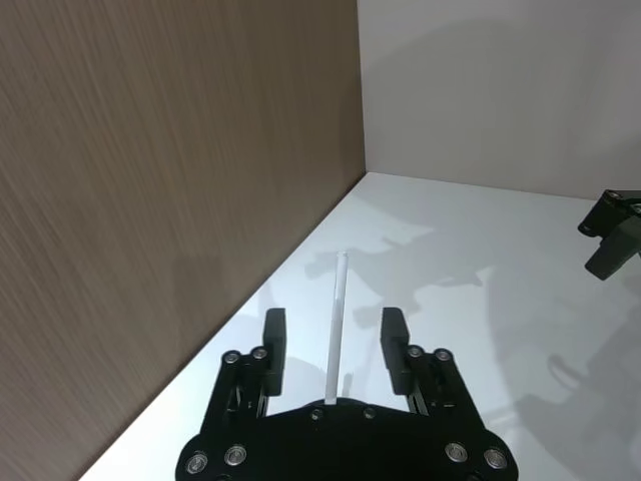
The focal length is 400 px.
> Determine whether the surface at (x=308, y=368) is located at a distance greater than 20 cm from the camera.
yep
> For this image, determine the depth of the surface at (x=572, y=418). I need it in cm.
The surface at (x=572, y=418) sits about 35.3 cm away.
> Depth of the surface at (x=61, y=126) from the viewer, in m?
0.268 m, roughly.
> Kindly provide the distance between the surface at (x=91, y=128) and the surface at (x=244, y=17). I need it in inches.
Just about 8.1 in.
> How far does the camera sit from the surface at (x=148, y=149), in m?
0.333 m or so.
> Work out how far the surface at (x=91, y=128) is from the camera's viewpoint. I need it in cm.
28.6 cm, roughly.
